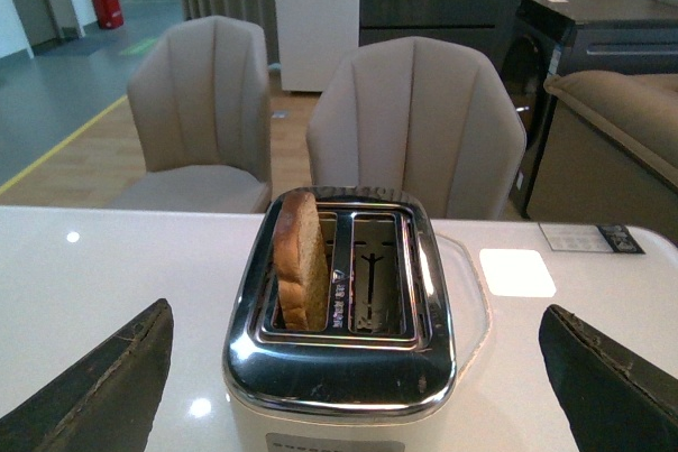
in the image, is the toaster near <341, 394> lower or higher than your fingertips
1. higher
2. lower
2
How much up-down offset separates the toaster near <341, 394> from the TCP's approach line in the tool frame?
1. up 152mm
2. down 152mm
2
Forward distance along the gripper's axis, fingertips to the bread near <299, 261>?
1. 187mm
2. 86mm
1
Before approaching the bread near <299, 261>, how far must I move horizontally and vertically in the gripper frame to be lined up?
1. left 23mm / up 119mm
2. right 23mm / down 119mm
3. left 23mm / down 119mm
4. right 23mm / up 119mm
3
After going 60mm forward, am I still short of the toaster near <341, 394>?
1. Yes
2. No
1
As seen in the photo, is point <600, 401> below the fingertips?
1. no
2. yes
2
